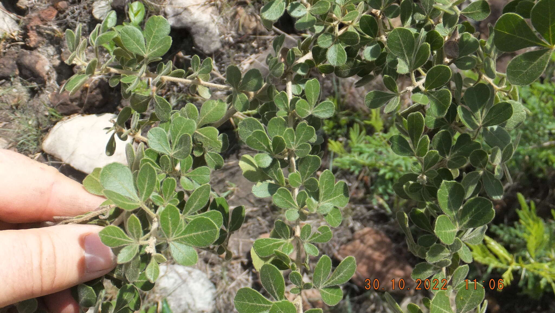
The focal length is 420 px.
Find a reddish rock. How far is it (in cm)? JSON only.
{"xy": [377, 261], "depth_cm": 20.6}
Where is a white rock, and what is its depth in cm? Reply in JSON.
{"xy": [83, 142], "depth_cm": 20.8}
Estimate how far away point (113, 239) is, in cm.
9.3
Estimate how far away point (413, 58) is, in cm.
10.2
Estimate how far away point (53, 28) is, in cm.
22.0
